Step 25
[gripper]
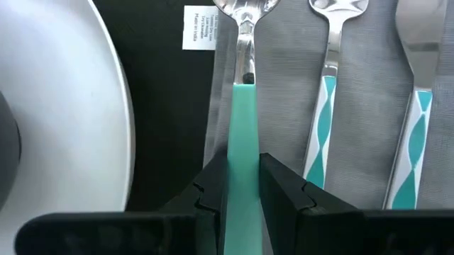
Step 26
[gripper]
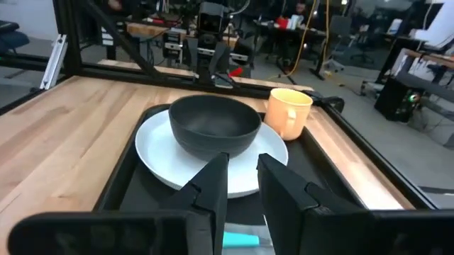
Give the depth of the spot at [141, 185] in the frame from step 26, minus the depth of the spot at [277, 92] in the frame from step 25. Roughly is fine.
20 centimetres
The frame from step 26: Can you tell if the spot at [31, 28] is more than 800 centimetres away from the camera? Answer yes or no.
No
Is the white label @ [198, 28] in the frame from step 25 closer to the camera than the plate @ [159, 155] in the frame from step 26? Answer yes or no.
Yes
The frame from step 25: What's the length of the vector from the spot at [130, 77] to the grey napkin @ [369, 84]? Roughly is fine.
13 centimetres
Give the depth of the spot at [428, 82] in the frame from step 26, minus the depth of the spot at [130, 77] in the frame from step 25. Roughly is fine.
271 centimetres
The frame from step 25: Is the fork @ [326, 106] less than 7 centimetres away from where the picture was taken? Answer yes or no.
No
